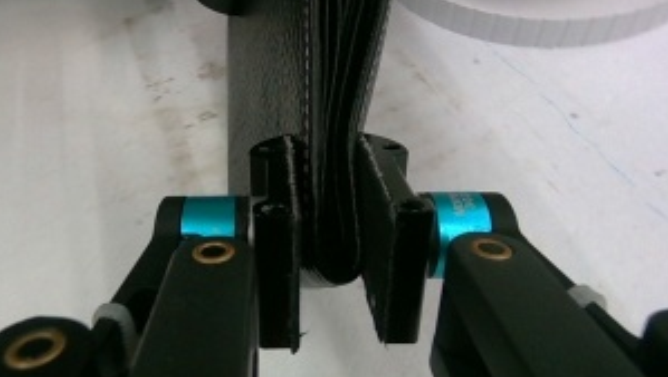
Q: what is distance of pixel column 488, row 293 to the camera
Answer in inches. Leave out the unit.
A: 2.7
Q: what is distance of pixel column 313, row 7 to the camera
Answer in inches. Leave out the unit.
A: 4.1
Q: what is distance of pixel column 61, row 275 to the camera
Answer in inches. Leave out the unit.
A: 7.1
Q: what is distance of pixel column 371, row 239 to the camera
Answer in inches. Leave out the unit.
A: 3.8
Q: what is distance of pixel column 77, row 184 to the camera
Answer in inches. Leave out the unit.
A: 8.2
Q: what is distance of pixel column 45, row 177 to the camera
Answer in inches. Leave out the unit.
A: 8.3
